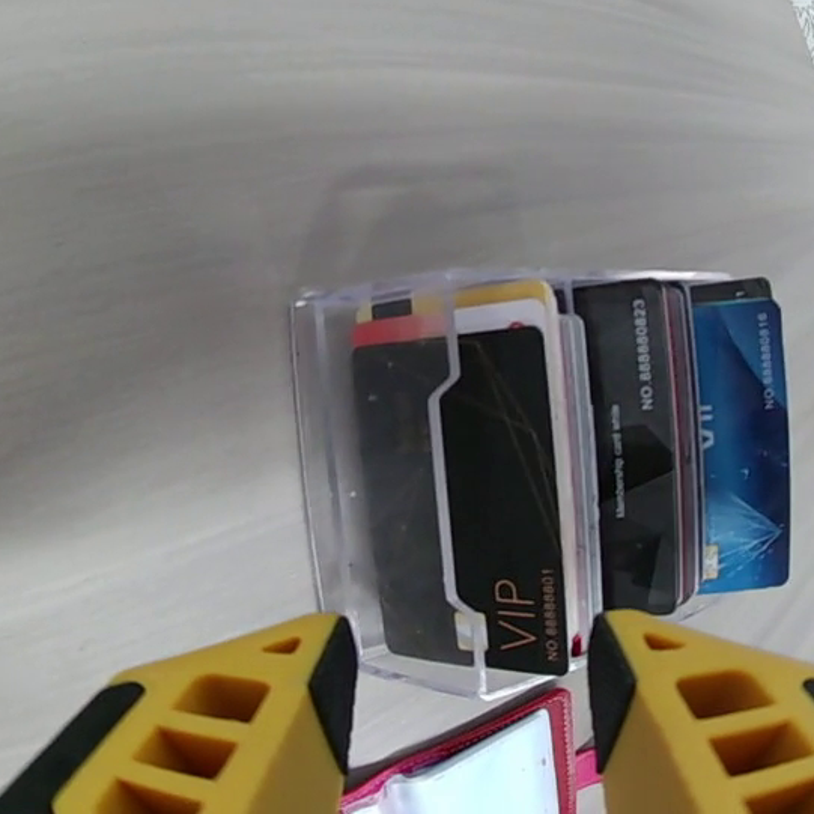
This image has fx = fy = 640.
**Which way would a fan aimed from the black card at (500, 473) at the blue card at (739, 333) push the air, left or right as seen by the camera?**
Right

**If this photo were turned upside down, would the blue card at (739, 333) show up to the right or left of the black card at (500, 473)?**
Left

